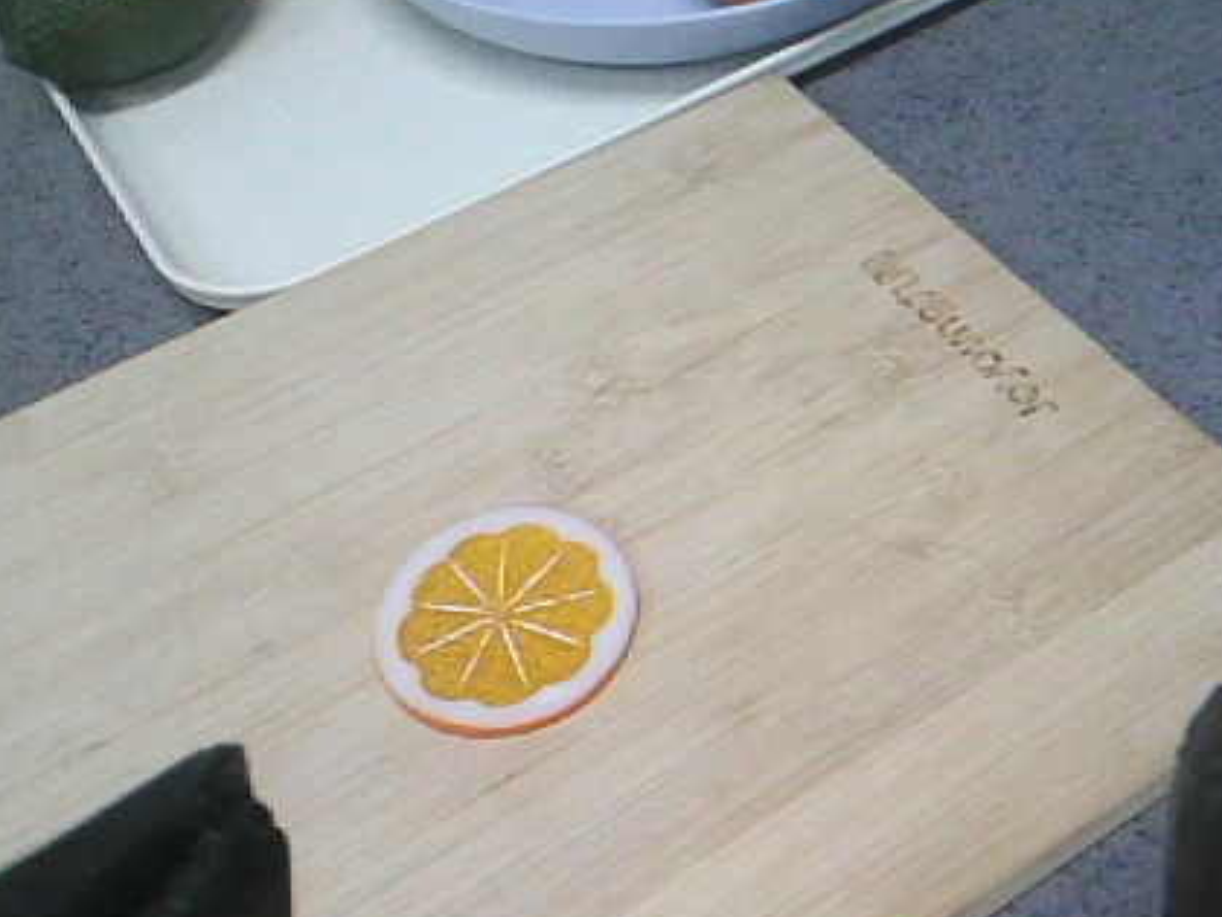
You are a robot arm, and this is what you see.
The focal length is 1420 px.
Measured across, the orange located at <507, 618> comes to 0.055 m.
